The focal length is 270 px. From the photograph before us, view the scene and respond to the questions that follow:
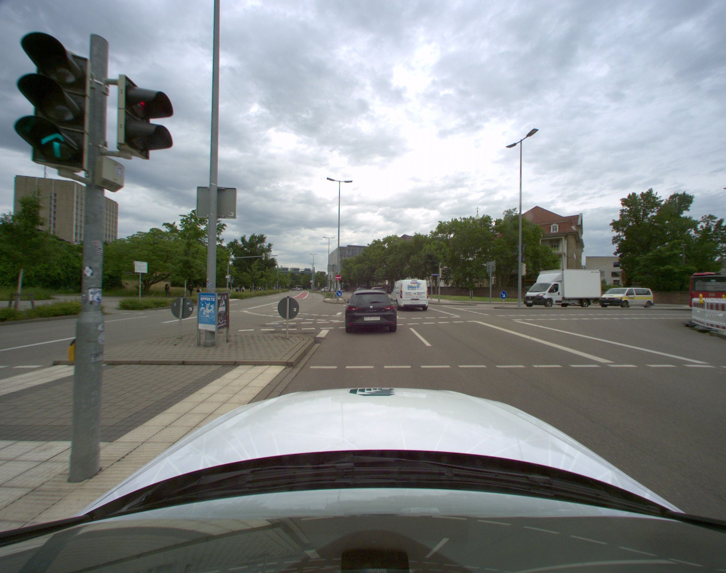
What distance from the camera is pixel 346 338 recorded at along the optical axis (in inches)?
332

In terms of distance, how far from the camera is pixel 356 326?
820 cm

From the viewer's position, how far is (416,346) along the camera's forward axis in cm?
712

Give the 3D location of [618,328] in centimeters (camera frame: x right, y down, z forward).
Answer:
(986, 168, 1071)

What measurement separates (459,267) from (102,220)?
217ft

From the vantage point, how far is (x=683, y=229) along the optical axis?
167 feet

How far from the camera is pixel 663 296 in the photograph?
4860cm

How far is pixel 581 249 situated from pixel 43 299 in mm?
99122

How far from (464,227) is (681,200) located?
47601mm

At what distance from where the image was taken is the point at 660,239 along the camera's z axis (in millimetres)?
62637

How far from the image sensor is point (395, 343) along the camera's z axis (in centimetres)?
742

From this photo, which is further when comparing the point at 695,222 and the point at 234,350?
the point at 695,222

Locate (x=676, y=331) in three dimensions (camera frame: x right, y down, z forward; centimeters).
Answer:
(1156, 173, 1019)

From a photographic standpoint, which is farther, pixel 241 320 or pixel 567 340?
pixel 241 320

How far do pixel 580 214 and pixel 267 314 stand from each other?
301ft

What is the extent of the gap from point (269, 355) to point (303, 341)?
5.00 ft

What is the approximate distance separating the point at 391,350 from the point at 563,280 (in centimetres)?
2208

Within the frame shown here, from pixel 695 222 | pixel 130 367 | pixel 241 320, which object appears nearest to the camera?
pixel 130 367

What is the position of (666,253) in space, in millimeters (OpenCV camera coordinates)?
(52371, -5448, 47669)

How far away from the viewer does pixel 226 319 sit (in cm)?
676

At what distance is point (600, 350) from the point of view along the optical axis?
6.47 m

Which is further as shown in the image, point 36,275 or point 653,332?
point 36,275

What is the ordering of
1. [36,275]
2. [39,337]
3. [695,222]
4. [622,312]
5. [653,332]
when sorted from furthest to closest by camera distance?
[695,222] > [36,275] > [622,312] > [653,332] > [39,337]
